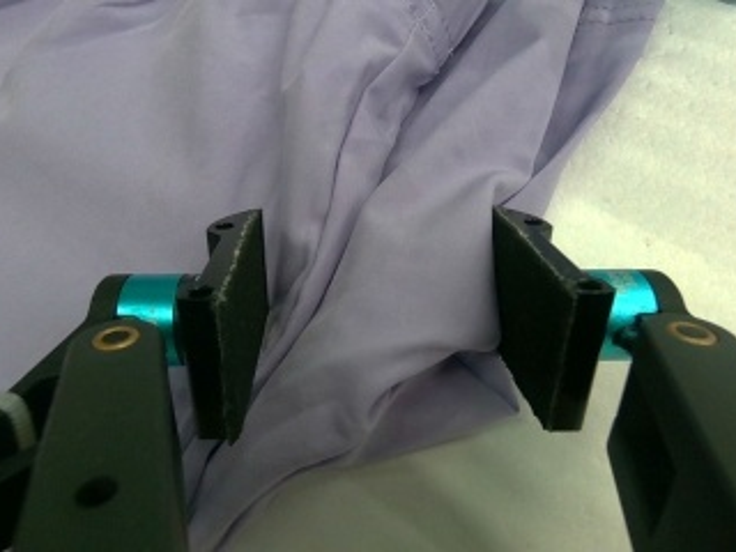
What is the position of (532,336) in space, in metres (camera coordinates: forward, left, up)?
(0.081, -0.026, -0.010)

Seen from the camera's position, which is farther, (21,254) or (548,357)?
(21,254)

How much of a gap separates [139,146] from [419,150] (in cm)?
6.5

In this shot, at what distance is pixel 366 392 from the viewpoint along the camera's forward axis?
84 mm

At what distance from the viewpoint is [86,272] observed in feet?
0.33

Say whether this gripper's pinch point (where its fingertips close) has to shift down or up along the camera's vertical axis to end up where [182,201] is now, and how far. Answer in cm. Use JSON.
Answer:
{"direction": "up", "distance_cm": 2.3}

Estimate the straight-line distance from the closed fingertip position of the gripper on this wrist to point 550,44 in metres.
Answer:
0.07

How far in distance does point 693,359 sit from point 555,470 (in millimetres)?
41

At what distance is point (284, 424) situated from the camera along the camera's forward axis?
0.276 ft

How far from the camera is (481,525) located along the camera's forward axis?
0.09 meters

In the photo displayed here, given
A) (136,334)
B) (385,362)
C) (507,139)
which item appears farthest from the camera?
(507,139)

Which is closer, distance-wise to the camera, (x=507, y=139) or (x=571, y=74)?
(x=507, y=139)

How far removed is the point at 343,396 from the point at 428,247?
31 millimetres

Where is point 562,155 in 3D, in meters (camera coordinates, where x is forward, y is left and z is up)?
(0.117, -0.044, 0.028)

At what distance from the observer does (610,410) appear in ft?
0.31

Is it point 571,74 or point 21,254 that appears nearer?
point 21,254

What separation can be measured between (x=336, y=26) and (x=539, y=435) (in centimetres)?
10.0

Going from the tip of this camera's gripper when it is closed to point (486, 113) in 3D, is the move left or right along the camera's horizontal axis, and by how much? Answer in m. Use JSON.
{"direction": "right", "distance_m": 0.025}

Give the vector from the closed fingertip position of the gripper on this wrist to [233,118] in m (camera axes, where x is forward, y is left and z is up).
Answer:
(0.002, 0.032, 0.043)

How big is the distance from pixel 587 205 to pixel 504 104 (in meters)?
0.03

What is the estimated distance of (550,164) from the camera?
4.48 inches

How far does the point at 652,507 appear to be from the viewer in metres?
0.06

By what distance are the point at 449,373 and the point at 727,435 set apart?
0.145ft

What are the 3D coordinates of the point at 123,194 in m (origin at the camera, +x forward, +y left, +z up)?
(0.107, 0.054, 0.018)

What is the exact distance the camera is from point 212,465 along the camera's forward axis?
0.08 m

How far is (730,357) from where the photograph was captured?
0.212ft

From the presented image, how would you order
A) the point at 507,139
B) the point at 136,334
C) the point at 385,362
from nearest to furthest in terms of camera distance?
the point at 136,334 < the point at 385,362 < the point at 507,139
